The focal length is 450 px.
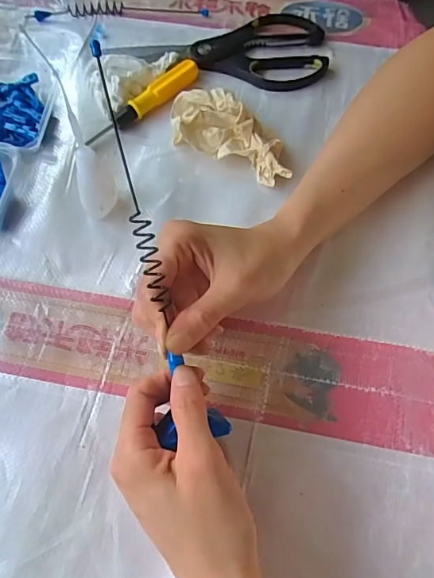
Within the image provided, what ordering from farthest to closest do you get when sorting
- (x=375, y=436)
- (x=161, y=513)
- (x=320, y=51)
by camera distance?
(x=320, y=51), (x=375, y=436), (x=161, y=513)

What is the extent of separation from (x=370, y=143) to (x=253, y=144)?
3.76 inches

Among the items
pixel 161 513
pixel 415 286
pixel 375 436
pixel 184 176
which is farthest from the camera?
pixel 184 176

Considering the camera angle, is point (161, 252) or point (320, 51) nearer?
point (161, 252)

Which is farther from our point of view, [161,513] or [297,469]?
[297,469]

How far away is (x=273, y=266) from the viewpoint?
0.300m

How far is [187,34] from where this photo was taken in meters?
0.489

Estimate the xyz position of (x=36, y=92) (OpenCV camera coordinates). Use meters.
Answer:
(-0.179, -0.194, 0.455)

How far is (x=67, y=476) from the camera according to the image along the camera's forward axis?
11.47 inches

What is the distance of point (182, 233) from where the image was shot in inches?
11.18

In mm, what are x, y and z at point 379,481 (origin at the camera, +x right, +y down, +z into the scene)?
(107, 127, 291)

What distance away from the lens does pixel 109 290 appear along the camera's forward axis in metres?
0.352

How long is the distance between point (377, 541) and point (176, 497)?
144 mm

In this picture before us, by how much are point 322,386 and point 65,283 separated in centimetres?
21.2

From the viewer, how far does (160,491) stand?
22.0 cm

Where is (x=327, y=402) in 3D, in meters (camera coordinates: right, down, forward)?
(0.077, 0.080, 0.311)

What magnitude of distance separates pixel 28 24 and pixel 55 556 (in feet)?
1.699

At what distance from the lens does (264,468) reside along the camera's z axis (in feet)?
0.959

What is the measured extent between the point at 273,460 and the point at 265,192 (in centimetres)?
22.0

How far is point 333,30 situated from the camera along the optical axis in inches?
19.40

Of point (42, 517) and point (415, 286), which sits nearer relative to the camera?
point (42, 517)

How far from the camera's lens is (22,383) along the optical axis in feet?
1.055

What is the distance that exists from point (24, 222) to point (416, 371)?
1.103 feet
